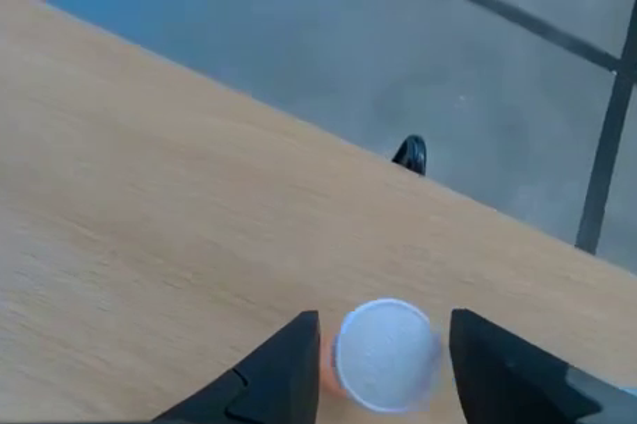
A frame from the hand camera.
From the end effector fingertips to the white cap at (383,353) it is 0.8 centimetres.
